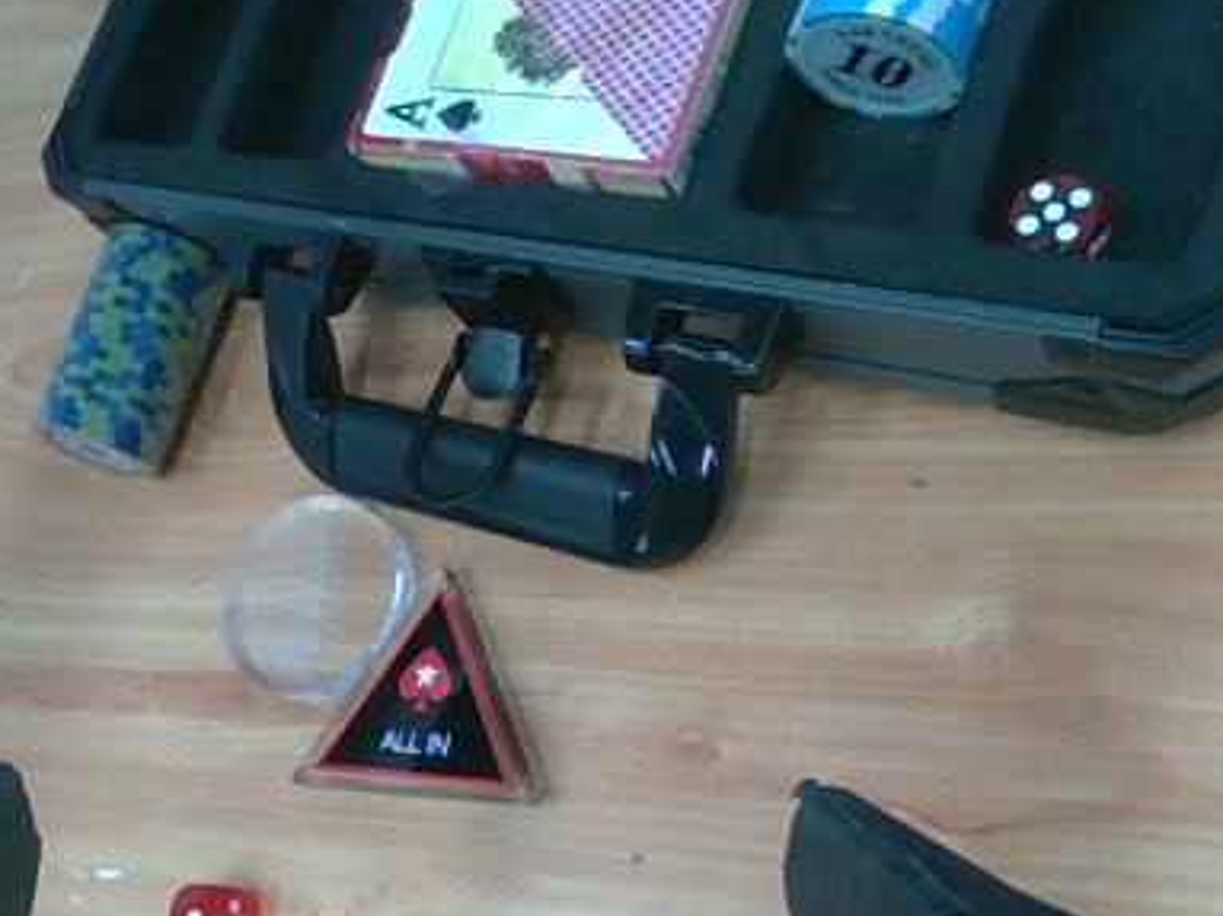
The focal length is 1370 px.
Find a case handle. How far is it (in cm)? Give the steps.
Location: (589, 502)
Edges: (493, 532), (530, 270)
Size in the image = √((530 − 493)² + (532 − 270)²) = 265 px
Real size ≈ 6.5 cm
Depth = focal length × real size / size in the image = 1370 × 6.5 / 265 = 33.6 cm
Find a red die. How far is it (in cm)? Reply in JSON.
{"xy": [1061, 215], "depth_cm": 27.0}
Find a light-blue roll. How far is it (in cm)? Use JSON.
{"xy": [892, 20], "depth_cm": 27.5}
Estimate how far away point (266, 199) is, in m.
0.363
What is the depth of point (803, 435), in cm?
33.4
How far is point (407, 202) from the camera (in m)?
0.339
